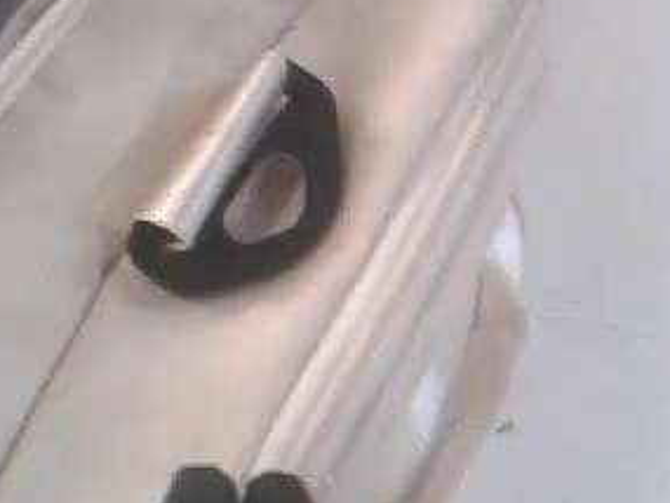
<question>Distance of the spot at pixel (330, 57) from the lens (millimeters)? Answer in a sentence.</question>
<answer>The camera sees the spot at pixel (330, 57) at a depth of 227 millimeters.</answer>
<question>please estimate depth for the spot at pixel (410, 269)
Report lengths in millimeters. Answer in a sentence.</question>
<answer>The distance between the camera and the spot at pixel (410, 269) comes out to 212 millimeters.</answer>
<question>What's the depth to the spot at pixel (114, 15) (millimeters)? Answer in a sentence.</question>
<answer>The z-distance from the camera to the spot at pixel (114, 15) is 214 millimeters.</answer>
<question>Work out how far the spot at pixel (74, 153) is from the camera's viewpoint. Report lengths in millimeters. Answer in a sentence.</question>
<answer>The range from the camera to the spot at pixel (74, 153) is 211 millimeters.</answer>
